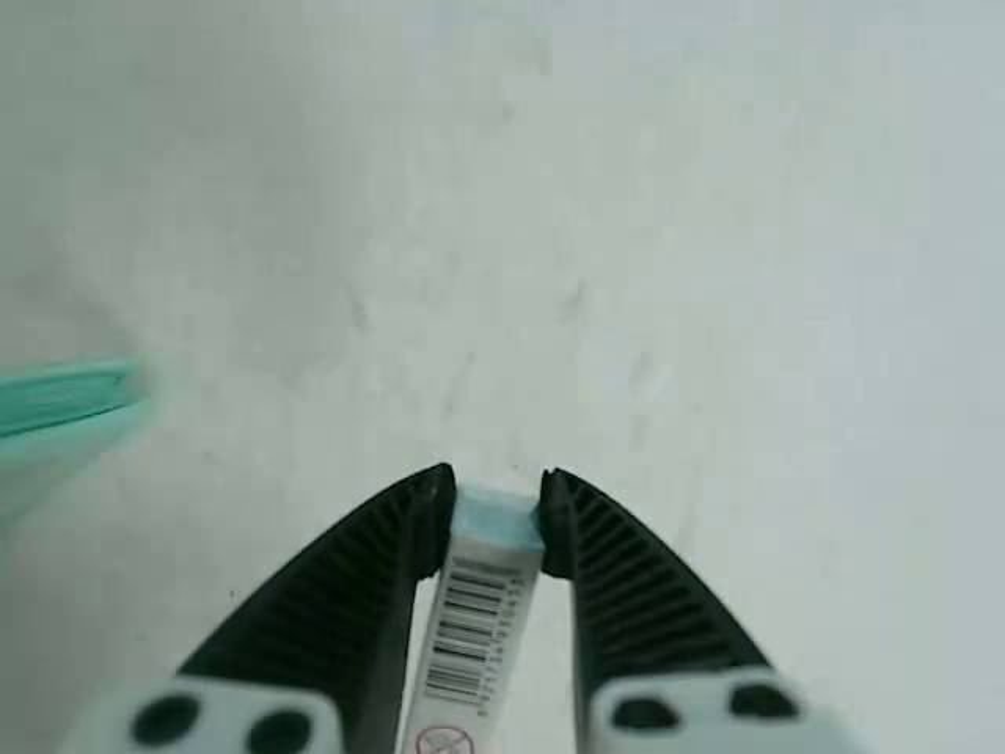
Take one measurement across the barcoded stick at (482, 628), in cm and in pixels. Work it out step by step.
Physical size: about 1.7 cm
Edges: (429, 616), (520, 638)
Size in the image = sqrt((520 - 429)^2 + (638 - 616)^2) = 94 px
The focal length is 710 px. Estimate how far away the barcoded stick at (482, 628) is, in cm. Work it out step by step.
Distance from the camera = focal length * physical size / size in the image = 710 * 1.7 / 94 = 12.8 cm
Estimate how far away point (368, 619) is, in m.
0.094
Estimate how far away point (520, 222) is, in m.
0.245
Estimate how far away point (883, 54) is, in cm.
23.9
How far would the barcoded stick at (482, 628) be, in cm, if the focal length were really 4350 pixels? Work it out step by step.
Distance from the camera = focal length * physical size / size in the image = 4350 * 1.7 / 94 = 78.7 cm
